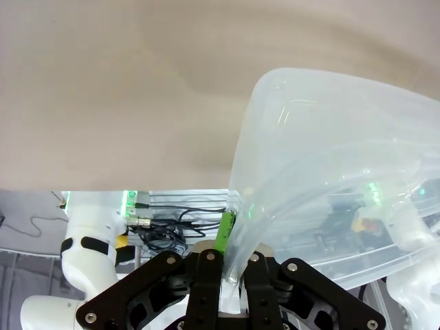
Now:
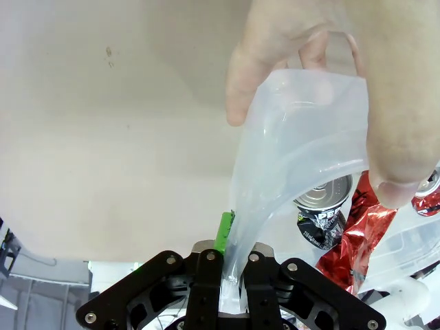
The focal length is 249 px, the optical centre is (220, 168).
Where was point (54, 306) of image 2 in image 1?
[39, 282]
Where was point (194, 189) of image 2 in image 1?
[222, 46]
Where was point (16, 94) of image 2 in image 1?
out of view
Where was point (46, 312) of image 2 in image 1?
[31, 287]
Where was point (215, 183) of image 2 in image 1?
[252, 40]
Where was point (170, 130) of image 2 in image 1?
out of view
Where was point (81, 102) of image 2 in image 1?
out of view
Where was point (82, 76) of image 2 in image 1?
out of view
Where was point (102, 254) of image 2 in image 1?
[79, 176]
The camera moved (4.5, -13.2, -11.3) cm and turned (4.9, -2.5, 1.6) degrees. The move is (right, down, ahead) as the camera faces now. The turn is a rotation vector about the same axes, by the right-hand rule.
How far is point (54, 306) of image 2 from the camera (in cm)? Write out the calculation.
Match in image 1: (39, 282)
Lens distortion: too large to triangulate
Depth ≈ 240.2 cm
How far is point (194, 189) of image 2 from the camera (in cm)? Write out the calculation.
Match in image 1: (222, 46)
Lens distortion: too large to triangulate
Depth ≈ 35.1 cm
